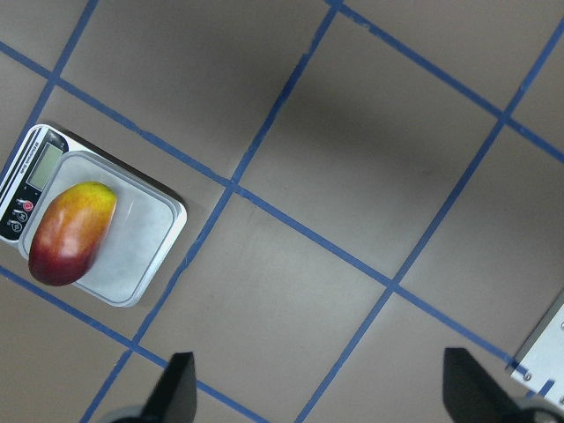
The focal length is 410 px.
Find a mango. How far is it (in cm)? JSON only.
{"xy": [75, 222], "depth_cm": 40.3}
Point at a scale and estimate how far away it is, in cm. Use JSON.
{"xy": [54, 159], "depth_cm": 46.8}
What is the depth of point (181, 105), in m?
0.482
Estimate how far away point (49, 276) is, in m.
0.410
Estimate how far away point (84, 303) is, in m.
0.512
